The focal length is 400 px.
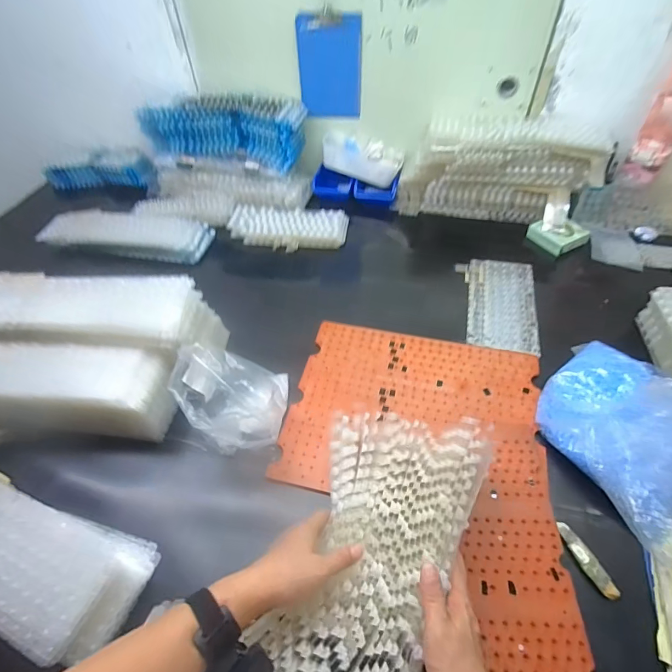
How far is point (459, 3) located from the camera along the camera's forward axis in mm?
859

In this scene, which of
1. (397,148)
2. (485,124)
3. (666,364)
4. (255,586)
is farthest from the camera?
(397,148)

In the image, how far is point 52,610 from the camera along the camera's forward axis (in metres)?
0.47

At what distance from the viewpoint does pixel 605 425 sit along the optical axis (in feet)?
2.01

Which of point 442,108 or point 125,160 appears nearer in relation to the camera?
point 442,108

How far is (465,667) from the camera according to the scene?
36.5cm

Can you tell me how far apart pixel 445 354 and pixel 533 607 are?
0.42 metres

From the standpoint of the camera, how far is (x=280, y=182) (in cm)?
113.5

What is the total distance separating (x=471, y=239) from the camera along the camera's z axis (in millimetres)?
1203

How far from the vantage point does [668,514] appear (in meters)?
0.51

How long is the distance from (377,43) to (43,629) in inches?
47.95

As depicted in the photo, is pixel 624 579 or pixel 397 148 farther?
pixel 397 148

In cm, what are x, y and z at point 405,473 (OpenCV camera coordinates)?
(8.9, 17.7, 51.6)

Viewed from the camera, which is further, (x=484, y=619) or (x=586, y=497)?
(x=586, y=497)

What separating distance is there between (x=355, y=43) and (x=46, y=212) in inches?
51.79

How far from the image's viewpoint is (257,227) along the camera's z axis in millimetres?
1076

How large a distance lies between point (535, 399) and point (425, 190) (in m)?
0.65

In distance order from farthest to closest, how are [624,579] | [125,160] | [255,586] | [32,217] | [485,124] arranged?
[32,217], [125,160], [485,124], [624,579], [255,586]

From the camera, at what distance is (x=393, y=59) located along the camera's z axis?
961 millimetres

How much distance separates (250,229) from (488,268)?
619 mm

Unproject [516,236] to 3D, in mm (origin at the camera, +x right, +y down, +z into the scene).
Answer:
(523, -288, 1161)

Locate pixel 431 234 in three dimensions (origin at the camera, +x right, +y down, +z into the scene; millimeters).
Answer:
(288, -307, 1212)

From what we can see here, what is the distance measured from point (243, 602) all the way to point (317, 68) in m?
1.14
